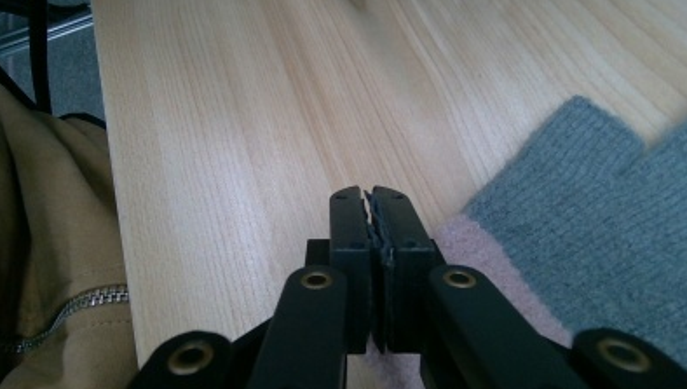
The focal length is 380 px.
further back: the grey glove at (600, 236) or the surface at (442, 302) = The grey glove at (600, 236)
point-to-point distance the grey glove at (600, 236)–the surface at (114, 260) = 17 centimetres
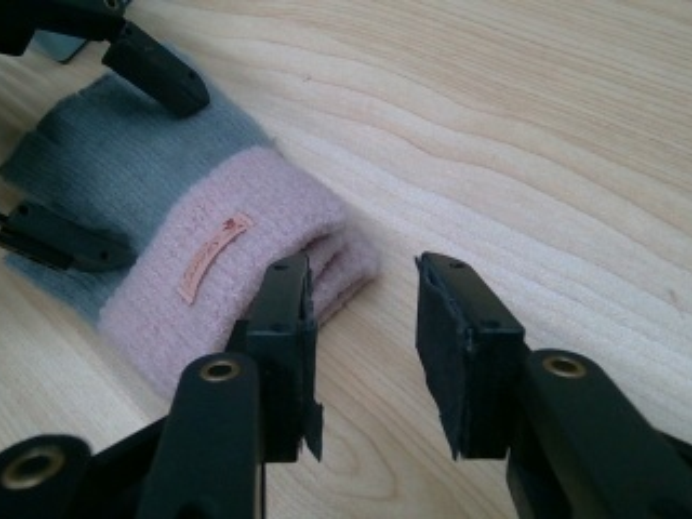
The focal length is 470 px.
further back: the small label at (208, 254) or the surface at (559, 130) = The surface at (559, 130)
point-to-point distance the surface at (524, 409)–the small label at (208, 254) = 10 centimetres
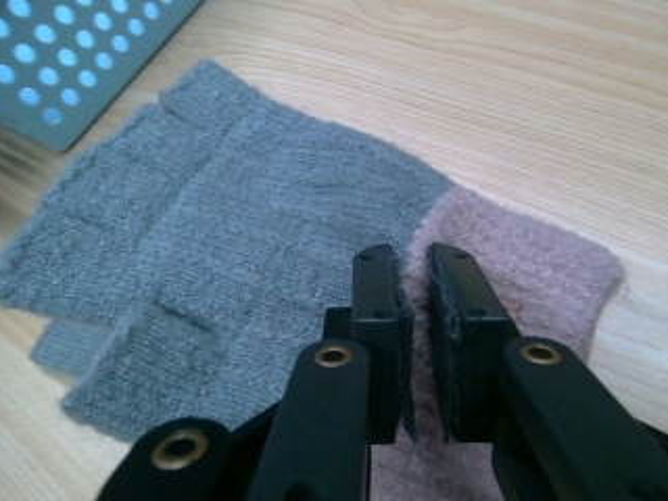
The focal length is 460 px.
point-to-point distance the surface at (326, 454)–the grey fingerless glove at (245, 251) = 16 centimetres
